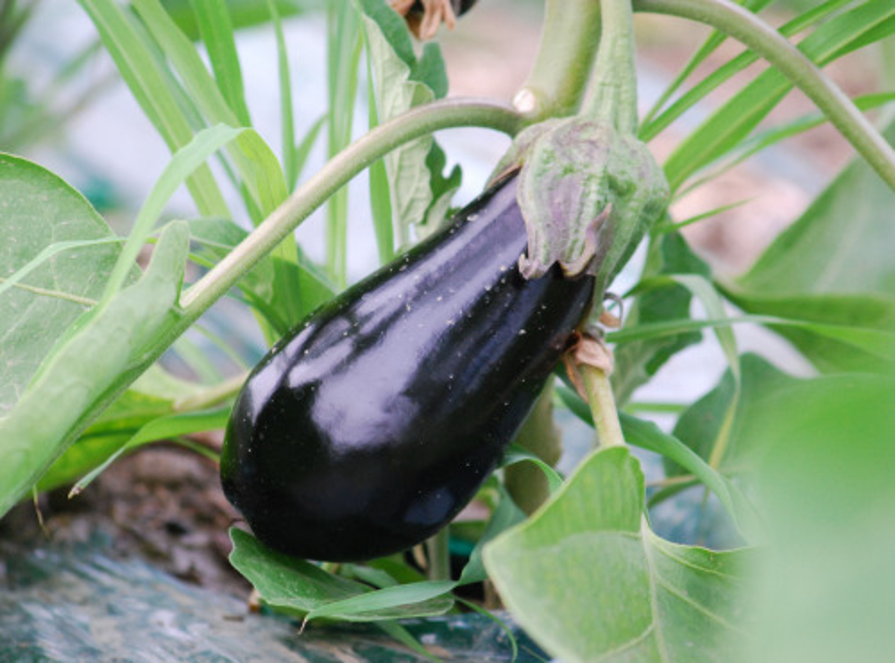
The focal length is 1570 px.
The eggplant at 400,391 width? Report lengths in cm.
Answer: Approximately 8.0 centimetres.
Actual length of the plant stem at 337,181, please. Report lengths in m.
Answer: Approximately 0.123 metres.
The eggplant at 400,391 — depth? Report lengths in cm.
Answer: Approximately 52.1 centimetres.
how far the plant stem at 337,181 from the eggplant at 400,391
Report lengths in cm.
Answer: Approximately 7.5 centimetres.
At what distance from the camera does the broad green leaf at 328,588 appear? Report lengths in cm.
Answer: Approximately 54.8 centimetres.
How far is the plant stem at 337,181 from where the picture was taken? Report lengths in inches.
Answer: Approximately 21.1 inches.
